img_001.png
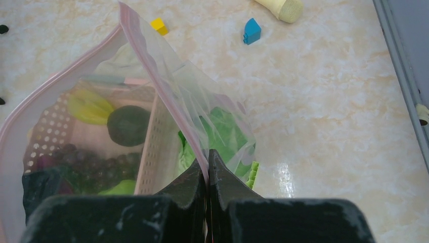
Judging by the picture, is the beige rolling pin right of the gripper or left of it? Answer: right
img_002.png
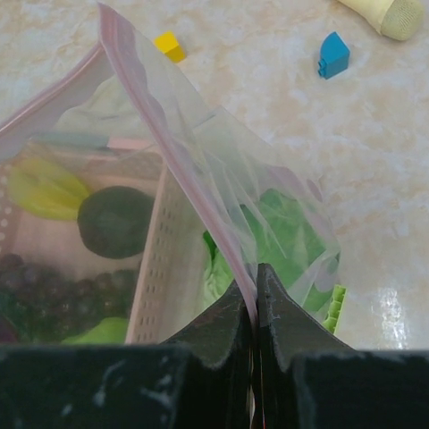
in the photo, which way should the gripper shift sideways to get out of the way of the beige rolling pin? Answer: left
